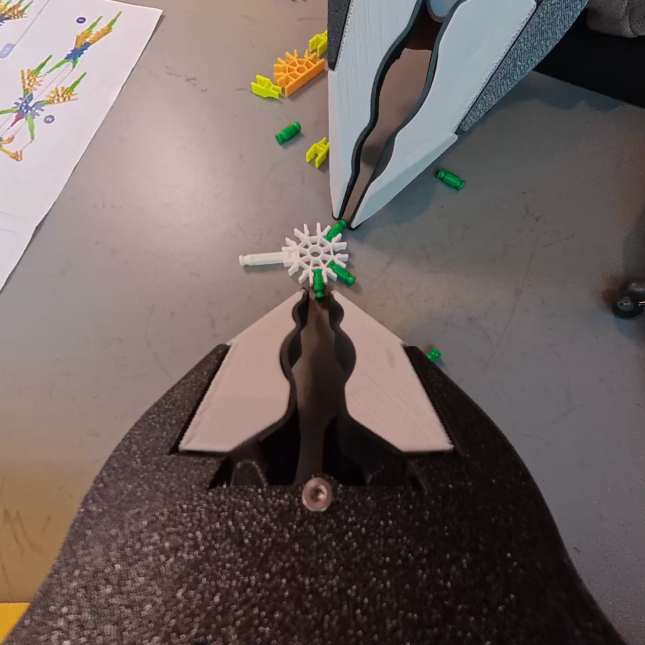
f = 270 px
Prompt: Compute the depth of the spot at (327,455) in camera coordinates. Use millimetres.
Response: Roughly 136 millimetres.

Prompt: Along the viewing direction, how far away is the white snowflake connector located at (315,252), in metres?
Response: Somewhere near 0.160 metres.

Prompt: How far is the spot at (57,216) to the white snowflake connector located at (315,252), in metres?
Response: My estimate is 0.156 metres.

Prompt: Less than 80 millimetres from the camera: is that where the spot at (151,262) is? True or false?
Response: False

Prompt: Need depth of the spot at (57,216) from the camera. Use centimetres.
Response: Depth: 16.2 centimetres.

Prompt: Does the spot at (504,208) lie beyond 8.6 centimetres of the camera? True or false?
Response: True

